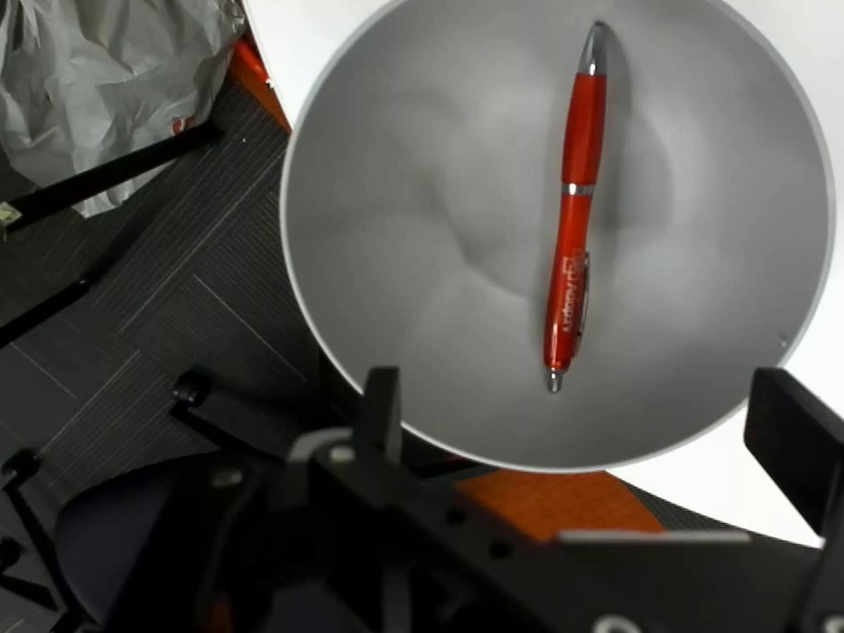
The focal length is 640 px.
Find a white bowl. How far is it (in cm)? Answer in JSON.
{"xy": [410, 265], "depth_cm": 27.0}
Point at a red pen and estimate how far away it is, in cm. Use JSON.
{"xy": [572, 221], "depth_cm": 24.9}
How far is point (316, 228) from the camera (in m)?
0.227
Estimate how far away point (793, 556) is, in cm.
9.2
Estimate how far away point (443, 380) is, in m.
0.270
